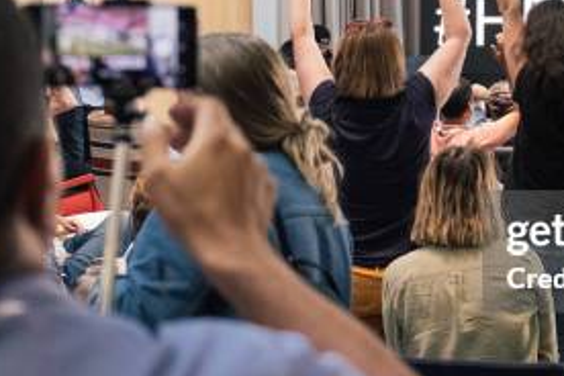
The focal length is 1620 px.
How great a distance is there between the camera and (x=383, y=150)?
443 cm

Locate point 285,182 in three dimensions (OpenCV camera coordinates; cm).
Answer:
(0, -1, 250)

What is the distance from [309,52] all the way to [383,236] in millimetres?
587

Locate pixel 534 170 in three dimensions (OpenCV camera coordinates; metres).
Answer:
(0.71, -0.05, 4.55)

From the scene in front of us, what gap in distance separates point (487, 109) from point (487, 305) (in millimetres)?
3543

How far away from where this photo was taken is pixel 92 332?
873mm

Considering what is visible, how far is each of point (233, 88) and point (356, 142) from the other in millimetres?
1927

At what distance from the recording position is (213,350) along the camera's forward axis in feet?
2.85

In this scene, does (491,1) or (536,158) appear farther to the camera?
(491,1)

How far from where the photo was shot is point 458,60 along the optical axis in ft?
14.2

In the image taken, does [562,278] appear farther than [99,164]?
No

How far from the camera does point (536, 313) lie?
13.3 ft

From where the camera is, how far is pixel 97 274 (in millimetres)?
2435

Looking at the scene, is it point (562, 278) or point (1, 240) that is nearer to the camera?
point (1, 240)

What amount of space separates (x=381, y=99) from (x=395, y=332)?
2.17 feet

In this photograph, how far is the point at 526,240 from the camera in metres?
4.47

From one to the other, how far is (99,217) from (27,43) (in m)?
3.64

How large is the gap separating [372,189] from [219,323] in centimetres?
361

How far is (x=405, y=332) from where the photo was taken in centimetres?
407

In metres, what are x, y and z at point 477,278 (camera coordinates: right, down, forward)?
(0.48, 0.22, 3.98)

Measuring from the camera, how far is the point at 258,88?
2529 millimetres

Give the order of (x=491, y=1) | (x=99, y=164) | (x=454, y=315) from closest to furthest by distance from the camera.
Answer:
(x=454, y=315), (x=99, y=164), (x=491, y=1)

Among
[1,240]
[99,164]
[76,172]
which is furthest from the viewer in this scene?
[99,164]
